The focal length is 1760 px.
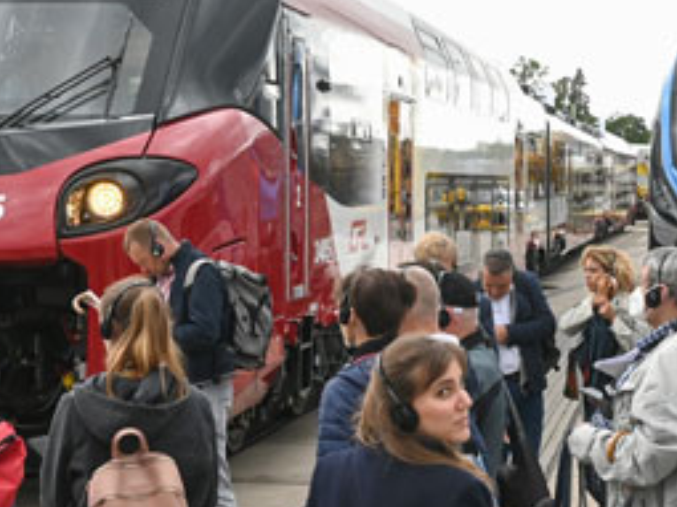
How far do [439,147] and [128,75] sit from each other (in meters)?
9.33

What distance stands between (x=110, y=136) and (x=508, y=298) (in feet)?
8.32

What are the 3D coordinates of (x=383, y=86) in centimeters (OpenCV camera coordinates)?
(42, -154, 1632)

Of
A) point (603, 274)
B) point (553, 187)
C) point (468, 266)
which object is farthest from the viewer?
point (553, 187)

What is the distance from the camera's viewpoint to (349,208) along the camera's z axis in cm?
1439

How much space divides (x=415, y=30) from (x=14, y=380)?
922 centimetres

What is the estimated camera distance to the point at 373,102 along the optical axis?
15.7 metres

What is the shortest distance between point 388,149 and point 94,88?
19.9ft

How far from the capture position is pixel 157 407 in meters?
5.06

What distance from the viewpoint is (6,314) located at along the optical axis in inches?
421

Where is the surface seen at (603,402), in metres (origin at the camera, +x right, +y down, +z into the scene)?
(0.95, 0.53, 6.23)

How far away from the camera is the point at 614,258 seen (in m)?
8.84

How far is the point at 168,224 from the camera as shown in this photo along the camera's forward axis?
10291mm

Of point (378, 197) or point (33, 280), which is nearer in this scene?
point (33, 280)

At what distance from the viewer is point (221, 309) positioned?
8.59 m

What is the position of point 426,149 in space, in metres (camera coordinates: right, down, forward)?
(0.95, -1.11, 18.98)

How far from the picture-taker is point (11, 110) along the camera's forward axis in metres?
10.9

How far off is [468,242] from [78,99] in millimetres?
11819

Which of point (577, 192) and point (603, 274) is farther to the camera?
point (577, 192)

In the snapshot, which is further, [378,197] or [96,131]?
[378,197]

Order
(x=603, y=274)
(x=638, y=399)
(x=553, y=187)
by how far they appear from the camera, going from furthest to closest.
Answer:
(x=553, y=187), (x=603, y=274), (x=638, y=399)

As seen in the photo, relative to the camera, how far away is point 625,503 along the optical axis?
520 cm

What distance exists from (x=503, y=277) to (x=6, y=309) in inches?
118
